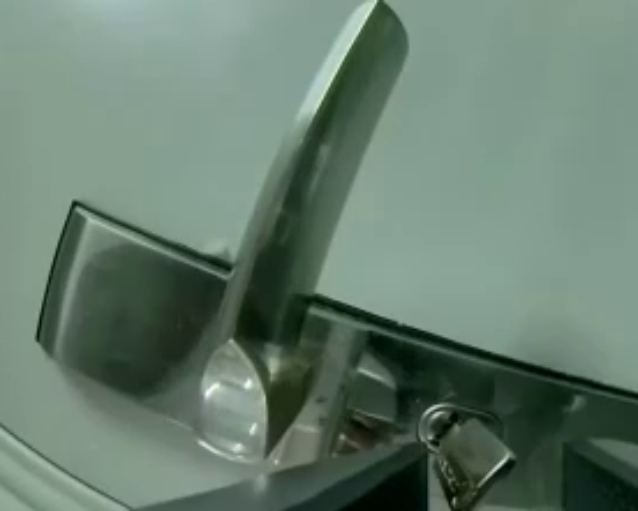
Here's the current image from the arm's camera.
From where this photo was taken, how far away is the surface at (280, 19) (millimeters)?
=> 167 millimeters
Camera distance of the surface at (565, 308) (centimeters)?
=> 13.0 centimeters
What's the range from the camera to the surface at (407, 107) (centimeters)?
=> 15.2 centimeters
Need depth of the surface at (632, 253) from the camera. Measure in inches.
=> 4.9 inches
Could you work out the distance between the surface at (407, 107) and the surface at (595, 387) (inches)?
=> 6.4 inches
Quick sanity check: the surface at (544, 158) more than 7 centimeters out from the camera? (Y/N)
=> Y
